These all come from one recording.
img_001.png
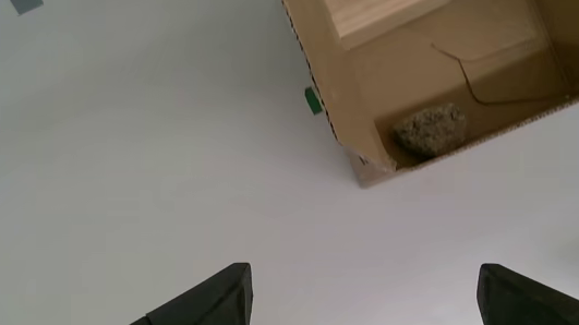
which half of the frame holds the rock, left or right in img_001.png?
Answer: right
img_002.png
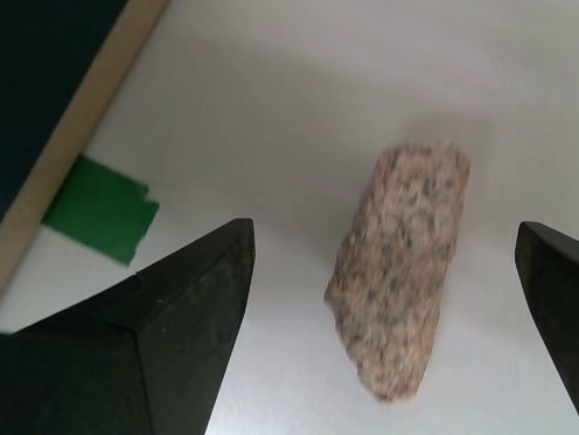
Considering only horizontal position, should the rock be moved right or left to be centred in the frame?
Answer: left
